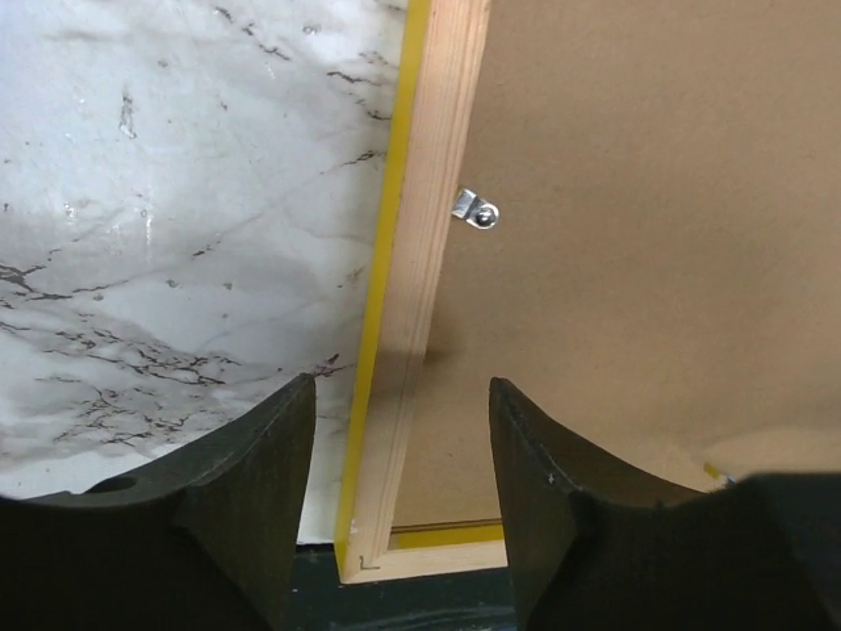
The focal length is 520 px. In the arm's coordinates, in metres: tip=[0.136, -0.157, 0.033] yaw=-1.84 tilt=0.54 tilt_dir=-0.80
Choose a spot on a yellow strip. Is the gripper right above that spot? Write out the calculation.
Yellow strip: at (346, 512)
Where the gripper would land: (394, 373)
Gap right in the image ≈ -0.017 m
Gap up in the image ≈ -0.055 m
Image right, in the arm's axes = (cos(yaw), sin(yaw)) = (cos(-1.84), sin(-1.84)) = (-0.266, -0.964)
Image up, in the arm's axes = (-sin(yaw), cos(yaw)) = (0.964, -0.266)
Move = gap right * image right + gap up * image up = -0.017 * (-0.266, -0.964) + (-0.055) * (0.964, -0.266) = (-0.048, 0.031) m
Goal = tip + move = (0.136, -0.157) + (-0.048, 0.031) = (0.088, -0.126) m
Distance to move = sqrt((-0.048)^2 + 0.031^2) = 0.057 m
Lined up (within 0.02 m)? 0.057 >= 0.02, so no
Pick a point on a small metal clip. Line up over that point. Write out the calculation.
Small metal clip: at (480, 213)
Where the gripper would land: (394, 373)
Gap right in the image ≈ 0.029 m
Gap up in the image ≈ 0.044 m
Image right, in the arm's axes = (cos(yaw), sin(yaw)) = (cos(-1.84), sin(-1.84)) = (-0.266, -0.964)
Image up, in the arm's axes = (-sin(yaw), cos(yaw)) = (0.964, -0.266)
Move = gap right * image right + gap up * image up = 0.029 * (-0.266, -0.964) + 0.044 * (0.964, -0.266) = (0.035, -0.040) m
Goal = tip + move = (0.136, -0.157) + (0.035, -0.040) = (0.171, -0.197) m
Distance to move = sqrt(0.035^2 + (-0.040)^2) = 0.053 m
Lined up already (within 0.02 m)? 0.053 >= 0.02, so no
